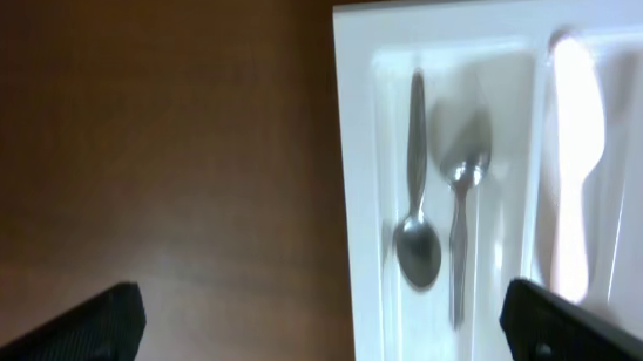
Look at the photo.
end effector tip to the white plastic utensil distance	0.16 m
end effector tip to the spoon at <417, 240> distance	0.17 m
